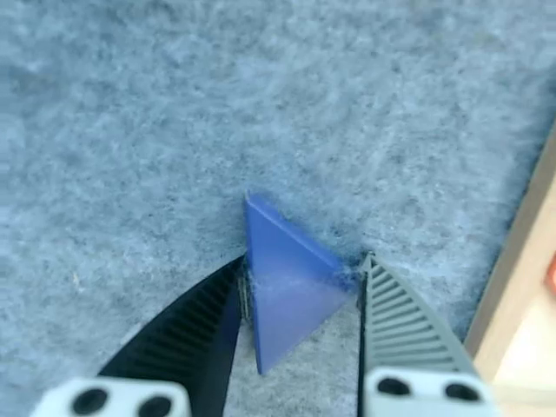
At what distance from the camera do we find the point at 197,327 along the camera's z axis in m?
0.096

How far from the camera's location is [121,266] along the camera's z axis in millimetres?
120

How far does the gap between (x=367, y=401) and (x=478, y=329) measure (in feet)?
0.227

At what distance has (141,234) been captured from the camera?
11.5 centimetres

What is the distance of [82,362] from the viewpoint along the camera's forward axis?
138 millimetres

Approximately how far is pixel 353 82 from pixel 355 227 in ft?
0.132

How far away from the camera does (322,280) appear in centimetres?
11.5

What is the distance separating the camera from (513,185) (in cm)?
10.8

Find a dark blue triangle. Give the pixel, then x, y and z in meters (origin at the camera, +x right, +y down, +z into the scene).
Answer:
[287, 277], at (0.002, 0.020, 0.114)

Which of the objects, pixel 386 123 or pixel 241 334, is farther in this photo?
pixel 241 334

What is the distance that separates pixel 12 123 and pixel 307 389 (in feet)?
0.412

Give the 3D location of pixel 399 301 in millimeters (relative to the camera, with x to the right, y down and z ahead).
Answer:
(31, 24, 100)

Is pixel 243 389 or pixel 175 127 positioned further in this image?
pixel 243 389

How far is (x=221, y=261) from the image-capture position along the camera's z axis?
0.391 ft

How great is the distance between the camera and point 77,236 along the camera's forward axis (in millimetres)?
116

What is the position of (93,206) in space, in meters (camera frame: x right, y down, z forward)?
(-0.052, 0.000, 0.112)

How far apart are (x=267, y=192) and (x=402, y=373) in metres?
0.055
